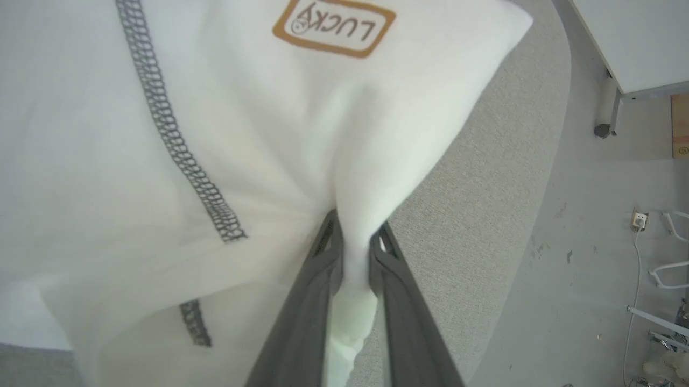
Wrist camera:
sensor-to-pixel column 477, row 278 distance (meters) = 0.237
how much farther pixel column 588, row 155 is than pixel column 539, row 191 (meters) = 0.756
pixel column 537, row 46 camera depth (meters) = 0.257
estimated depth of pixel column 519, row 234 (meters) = 0.266
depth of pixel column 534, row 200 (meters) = 0.277
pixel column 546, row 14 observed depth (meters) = 0.270
